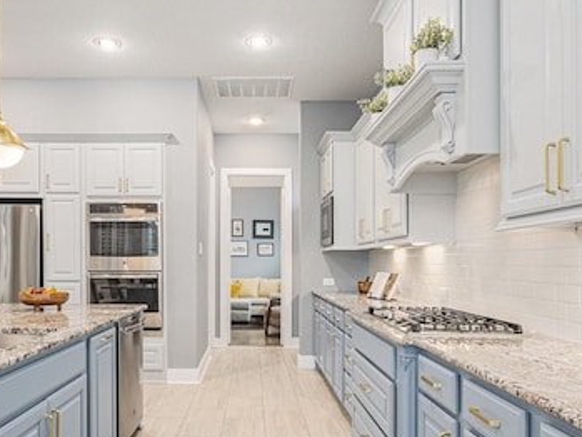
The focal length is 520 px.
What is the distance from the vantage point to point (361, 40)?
4.39 metres

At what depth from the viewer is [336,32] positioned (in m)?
4.26

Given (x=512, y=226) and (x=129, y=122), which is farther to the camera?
(x=129, y=122)

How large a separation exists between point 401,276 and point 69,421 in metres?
2.78

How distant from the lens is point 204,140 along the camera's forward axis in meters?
5.79

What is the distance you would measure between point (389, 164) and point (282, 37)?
5.69ft

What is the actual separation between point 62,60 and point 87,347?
129 inches

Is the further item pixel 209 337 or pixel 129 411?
pixel 209 337

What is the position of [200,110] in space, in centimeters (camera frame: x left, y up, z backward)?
(91, 108, -554)

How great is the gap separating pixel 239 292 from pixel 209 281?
9.70 feet

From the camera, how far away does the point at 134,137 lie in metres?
5.23

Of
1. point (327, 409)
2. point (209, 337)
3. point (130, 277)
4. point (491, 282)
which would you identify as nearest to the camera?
point (491, 282)

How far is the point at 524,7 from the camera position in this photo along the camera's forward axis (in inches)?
72.9

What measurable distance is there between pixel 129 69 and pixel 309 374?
3468mm

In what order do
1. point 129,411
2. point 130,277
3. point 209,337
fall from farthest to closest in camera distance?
point 209,337, point 130,277, point 129,411

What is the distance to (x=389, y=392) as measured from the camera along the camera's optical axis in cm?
223

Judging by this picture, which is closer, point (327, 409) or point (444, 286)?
point (444, 286)

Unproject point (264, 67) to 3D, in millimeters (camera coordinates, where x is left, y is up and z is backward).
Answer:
(232, 1376, -4986)

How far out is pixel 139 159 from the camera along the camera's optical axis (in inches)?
204

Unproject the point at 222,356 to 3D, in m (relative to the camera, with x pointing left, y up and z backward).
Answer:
(0.85, -1.74, -6.45)

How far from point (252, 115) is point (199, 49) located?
1.82m

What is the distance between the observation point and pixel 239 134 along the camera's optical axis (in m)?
7.25

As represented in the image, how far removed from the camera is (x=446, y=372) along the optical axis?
1.70m
